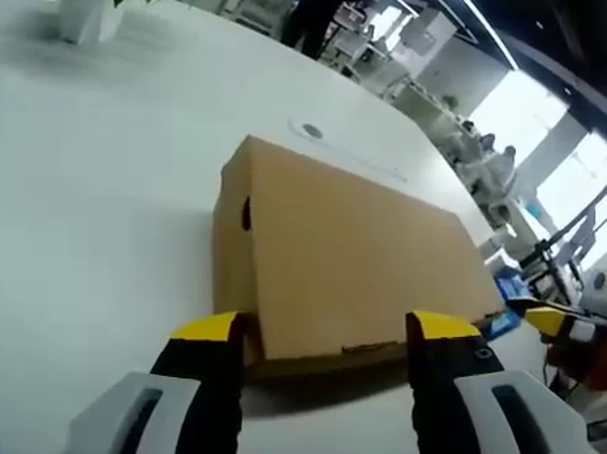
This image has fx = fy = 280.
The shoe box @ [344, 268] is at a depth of 16.2 cm.
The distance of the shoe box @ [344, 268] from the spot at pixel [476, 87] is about 597.6 cm.
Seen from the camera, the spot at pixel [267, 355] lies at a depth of 10.7 cm.
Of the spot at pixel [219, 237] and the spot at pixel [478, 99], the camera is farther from the spot at pixel [478, 99].
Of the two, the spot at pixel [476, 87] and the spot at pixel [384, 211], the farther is the spot at pixel [476, 87].
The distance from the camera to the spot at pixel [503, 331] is 37.6 cm.
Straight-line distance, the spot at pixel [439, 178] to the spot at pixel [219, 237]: 73.5 cm.
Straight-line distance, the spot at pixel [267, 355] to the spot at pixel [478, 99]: 586.7 cm.
